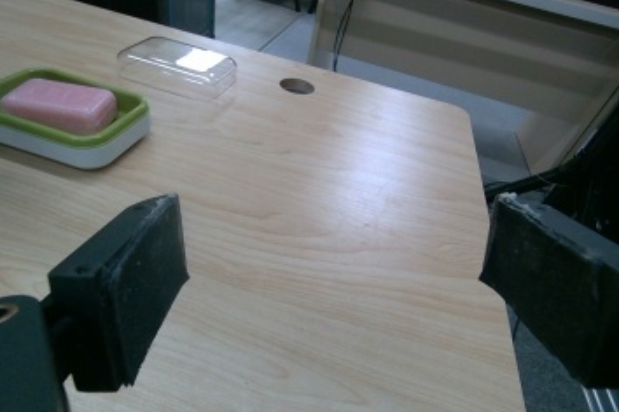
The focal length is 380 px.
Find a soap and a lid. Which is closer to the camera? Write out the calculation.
Soap: at (58, 103), depth: about 30.8 cm
Lid: at (175, 67), depth: about 43.1 cm
Compare the depths: 30.8 < 43.1
Closer to the camera: soap
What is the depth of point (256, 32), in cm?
224.2
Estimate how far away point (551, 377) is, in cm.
96.3
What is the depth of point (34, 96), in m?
0.310
